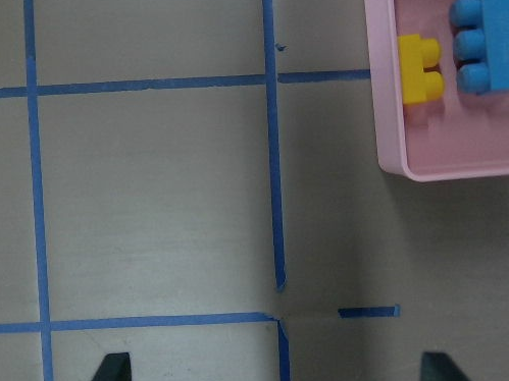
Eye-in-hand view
The gripper, to aim squarely at the yellow block, must move in the image up.
To line up with the yellow block, the gripper must shift right.
As far as I can tell, the yellow block is 43 cm from the camera.
